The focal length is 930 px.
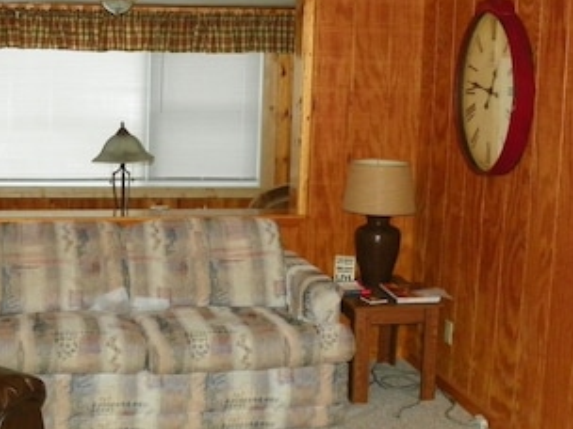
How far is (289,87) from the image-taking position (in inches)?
287

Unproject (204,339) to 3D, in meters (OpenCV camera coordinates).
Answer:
(-0.36, 0.54, 4.01)

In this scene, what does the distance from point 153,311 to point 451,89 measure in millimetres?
1865

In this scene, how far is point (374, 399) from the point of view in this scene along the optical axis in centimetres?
464

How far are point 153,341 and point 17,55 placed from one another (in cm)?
359

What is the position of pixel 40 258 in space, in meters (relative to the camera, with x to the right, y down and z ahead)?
(-1.16, 0.21, 4.29)

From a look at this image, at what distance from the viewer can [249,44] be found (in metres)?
7.03

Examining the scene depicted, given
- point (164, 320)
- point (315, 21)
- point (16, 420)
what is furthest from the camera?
point (315, 21)

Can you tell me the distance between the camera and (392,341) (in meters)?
5.14

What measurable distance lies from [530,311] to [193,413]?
1489 mm

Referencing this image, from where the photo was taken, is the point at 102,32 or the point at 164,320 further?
the point at 102,32

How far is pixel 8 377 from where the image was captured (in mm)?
2877

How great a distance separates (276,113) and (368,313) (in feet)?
10.3

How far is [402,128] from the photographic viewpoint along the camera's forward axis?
520 centimetres

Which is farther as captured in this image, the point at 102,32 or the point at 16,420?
the point at 102,32

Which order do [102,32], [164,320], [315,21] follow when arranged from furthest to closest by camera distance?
[102,32], [315,21], [164,320]

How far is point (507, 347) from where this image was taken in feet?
13.9

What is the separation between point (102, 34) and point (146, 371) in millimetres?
3508

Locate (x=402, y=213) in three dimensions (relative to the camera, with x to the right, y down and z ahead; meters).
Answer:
(0.56, -0.01, 4.66)

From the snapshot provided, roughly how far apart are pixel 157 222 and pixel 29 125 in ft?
9.05

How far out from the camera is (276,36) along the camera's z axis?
707 centimetres

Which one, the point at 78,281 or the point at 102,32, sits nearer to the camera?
the point at 78,281

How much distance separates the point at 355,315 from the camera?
4492 mm
